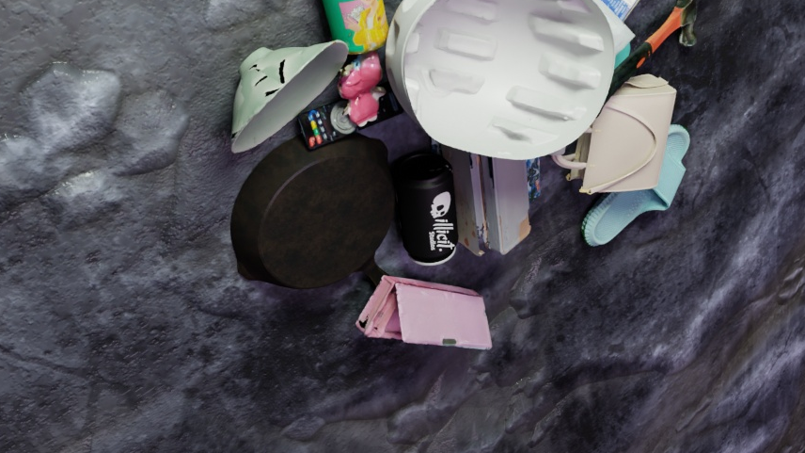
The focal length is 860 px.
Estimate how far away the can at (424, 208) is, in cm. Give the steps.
Edges: (420, 151), (430, 265)
True size parallel to the image plane ≈ 15.8 cm
Size in pixels = √((430 − 420)² + (265 − 151)²) = 114 px
Distance from the camera = focal length × true size ÷ size in pixels = 860 × 15.8 ÷ 114 = 119.2 cm
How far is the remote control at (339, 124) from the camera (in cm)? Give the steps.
Edges: (300, 134), (395, 96)
True size parallel to the image plane ≈ 12.8 cm
Size in pixels = √((395 − 300)² + (134 − 96)²) = 102 px
Distance from the camera = focal length × true size ÷ size in pixels = 860 × 12.8 ÷ 102 = 107.9 cm
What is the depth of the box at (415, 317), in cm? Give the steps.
Edges: (356, 320), (491, 341)
True size parallel to the image plane ≈ 20.1 cm
Size in pixels = √((491 − 356)² + (341 − 320)²) = 137 px
Distance from the camera = focal length × true size ÷ size in pixels = 860 × 20.1 ÷ 137 = 126.2 cm
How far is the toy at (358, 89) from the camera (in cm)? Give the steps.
Edges: (358, 55), (364, 126)
True size parallel to the image plane ≈ 8.6 cm
Size in pixels = √((364 − 358)² + (126 − 55)²) = 71 px
Distance from the camera = focal length × true size ÷ size in pixels = 860 × 8.6 ÷ 71 = 104.2 cm
